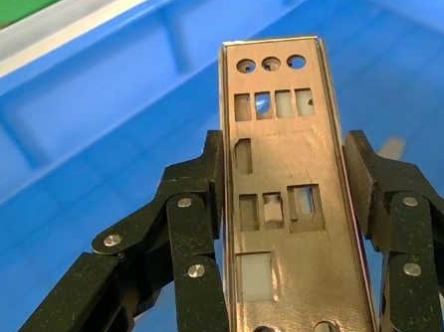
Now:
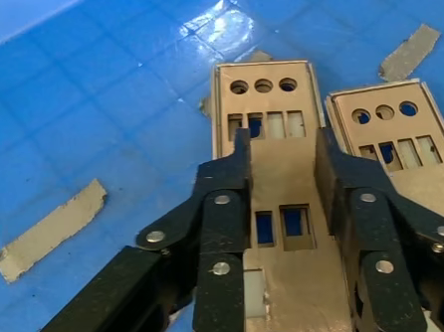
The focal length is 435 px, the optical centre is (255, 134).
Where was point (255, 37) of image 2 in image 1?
hidden
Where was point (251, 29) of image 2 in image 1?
hidden
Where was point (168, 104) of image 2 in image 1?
hidden
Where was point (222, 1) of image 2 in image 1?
hidden
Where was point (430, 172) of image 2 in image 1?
hidden
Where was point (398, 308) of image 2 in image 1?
on the gripper
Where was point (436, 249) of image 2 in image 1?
on the gripper
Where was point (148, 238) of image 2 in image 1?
on the gripper
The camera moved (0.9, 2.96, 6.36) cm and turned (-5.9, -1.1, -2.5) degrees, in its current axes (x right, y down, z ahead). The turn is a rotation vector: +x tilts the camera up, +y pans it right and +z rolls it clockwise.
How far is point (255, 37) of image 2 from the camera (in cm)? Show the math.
Match in image 1: hidden, so can't triangulate
Depth ≈ 22.0 cm
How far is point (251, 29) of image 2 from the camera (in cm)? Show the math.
Match in image 1: hidden, so can't triangulate
Depth ≈ 22.3 cm
